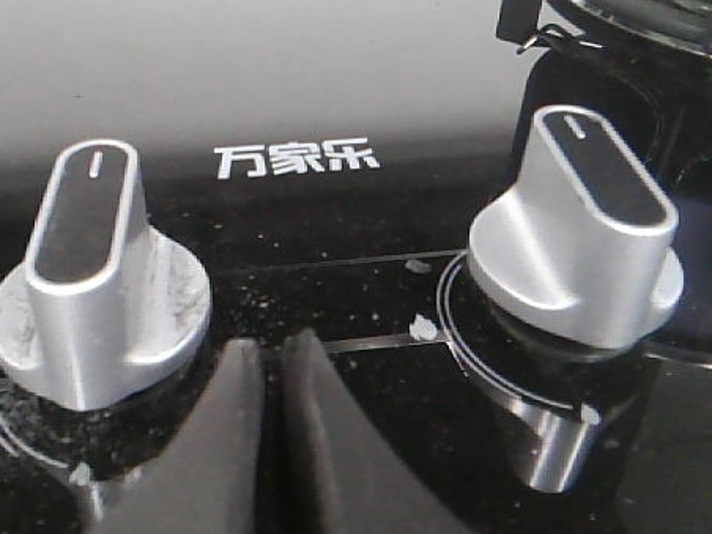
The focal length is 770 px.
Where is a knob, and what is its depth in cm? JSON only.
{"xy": [101, 312], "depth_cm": 12.9}
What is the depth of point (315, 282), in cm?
19.1
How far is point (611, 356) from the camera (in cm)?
15.3
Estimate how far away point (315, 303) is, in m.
0.185
